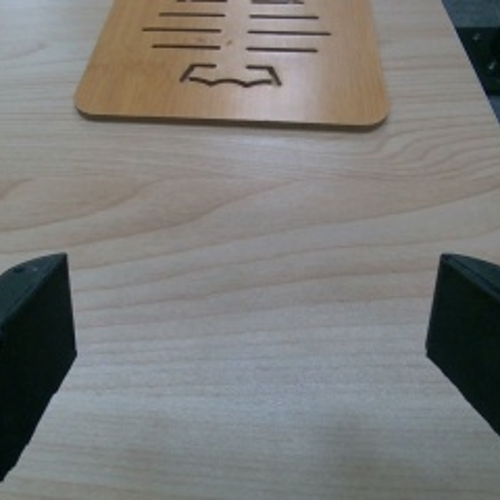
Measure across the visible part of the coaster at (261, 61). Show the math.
Actual span ~ 13.9 cm
Opposite edges: (90, 63), (380, 63)
Span in the image = 380 - 90 = 290 px
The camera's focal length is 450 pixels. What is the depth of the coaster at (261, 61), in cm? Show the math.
Distance = focal length * actual span / span in the image = 450 * 13.9 / 290 = 21.6 cm
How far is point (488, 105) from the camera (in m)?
0.200
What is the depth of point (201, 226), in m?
0.168
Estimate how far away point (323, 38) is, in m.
0.226
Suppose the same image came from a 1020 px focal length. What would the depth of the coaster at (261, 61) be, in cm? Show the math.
Distance = focal length * actual span / span in the image = 1020 * 13.9 / 290 = 48.9 cm
